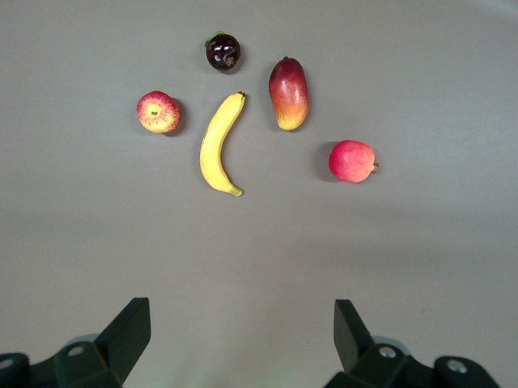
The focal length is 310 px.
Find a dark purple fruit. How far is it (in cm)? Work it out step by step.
Pixel: (222, 48)
Opposite edges: (222, 32), (222, 69)
Apparent size = 69 − 32 = 37 px
Physical size ≈ 6.1 cm
Distance = focal length × physical size ÷ apparent size = 310 × 6.1 ÷ 37 = 51.1 cm
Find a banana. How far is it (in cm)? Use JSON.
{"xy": [220, 125], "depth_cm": 56.8}
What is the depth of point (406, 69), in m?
0.56
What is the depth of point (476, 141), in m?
0.57
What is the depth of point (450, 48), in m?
0.56
